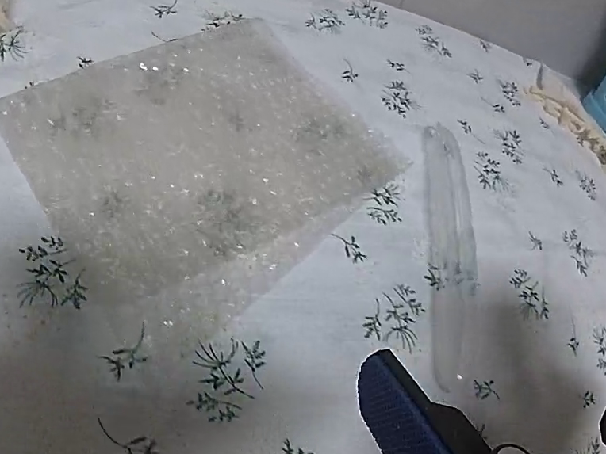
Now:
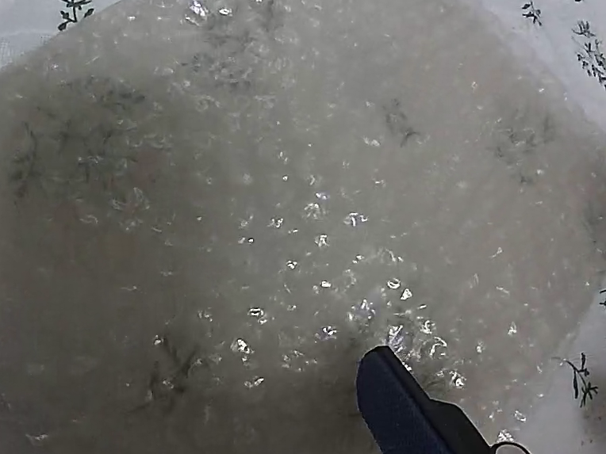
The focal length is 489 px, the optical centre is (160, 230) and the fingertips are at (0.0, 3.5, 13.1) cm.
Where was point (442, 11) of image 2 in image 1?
[273, 73]
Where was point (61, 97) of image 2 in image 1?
[75, 98]
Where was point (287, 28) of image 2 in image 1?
[186, 79]
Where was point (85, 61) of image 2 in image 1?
[87, 84]
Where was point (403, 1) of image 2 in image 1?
[249, 68]
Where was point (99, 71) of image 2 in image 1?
[94, 90]
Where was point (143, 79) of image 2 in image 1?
[114, 95]
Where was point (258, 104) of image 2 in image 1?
[166, 109]
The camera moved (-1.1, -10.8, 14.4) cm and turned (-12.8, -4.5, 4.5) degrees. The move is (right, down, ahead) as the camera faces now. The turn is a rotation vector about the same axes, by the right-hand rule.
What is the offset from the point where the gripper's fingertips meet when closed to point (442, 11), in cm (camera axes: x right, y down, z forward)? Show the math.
In image 1: (273, 73)
Lens distortion: too large to triangulate
Depth: about 15.6 cm
Right of the camera: about 11.2 cm
Down from the camera: about -8.7 cm
Offset = (right, down, depth) - fingertips = (11.2, -8.7, 15.6) - (0.0, 3.5, 13.1) = (11.2, -12.2, 2.5) cm
Would closing now pinch that exact spot? no
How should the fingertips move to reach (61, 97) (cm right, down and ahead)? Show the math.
In image 1: (75, 98)
Lens distortion: small
Without the rotation = (75, 98) rotated by (12.8, 4.5, -4.5) degrees = (93, -20)
Shift in y = -20 - 97 = -117 px
Pixels from centre = -20 - 230 = -250 px
Depth = (focal length * move down - pixels from centre * move ahead) / shift = (489 * (-10.8) - (-250) * 14.4) / (-117) = (-5281.2 - (-3600)) / (-117) = -1681.2 / (-117) = 14.4 cm
Right of the camera: about -3.0 cm
Down from the camera: about -4.1 cm
Offset = (right, down, depth) - fingertips = (-3.0, -4.1, 14.4) - (0.0, 3.5, 13.1) = (-3.0, -7.6, 1.3) cm
Would closing now pinch that exact spot? no
